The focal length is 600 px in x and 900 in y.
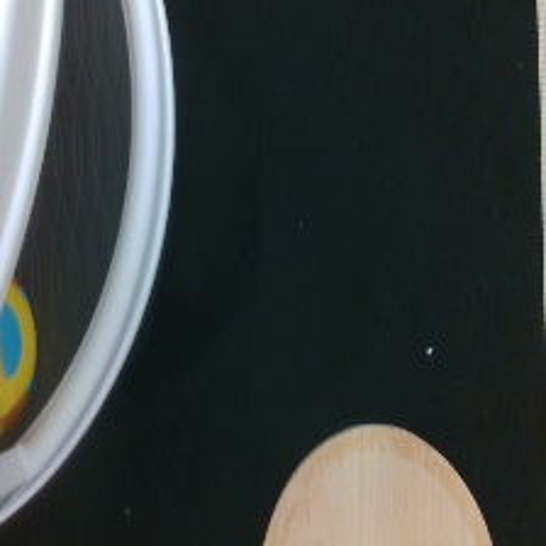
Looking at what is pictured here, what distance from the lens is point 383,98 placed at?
1.043 feet

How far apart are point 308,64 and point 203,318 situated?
0.105 meters

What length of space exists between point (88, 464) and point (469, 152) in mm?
226

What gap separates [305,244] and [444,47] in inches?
4.01

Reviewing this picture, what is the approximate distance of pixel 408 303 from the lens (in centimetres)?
31.5

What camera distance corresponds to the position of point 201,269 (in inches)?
12.40

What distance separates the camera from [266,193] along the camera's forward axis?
1.035 feet

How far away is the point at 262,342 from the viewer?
314 mm

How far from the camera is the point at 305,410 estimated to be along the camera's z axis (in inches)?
12.29

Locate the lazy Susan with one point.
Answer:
[145,232]

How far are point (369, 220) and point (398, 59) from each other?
0.059 metres

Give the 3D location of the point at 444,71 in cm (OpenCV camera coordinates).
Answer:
(8.6, -7.1, 31.9)

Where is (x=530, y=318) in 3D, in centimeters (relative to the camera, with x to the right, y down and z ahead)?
(13.1, 1.6, 31.8)

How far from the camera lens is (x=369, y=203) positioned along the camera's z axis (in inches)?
12.44

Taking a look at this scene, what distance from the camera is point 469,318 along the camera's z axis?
315 mm
